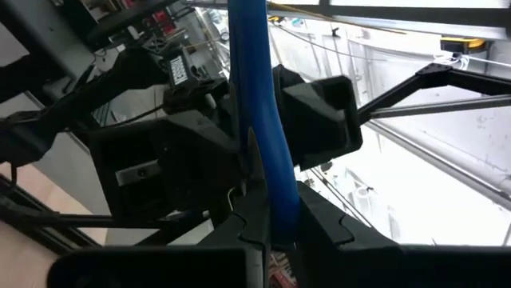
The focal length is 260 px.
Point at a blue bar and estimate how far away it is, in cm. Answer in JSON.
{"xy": [259, 120], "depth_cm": 8.5}
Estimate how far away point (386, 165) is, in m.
3.834
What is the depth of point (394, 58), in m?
2.694
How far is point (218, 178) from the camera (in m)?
0.141
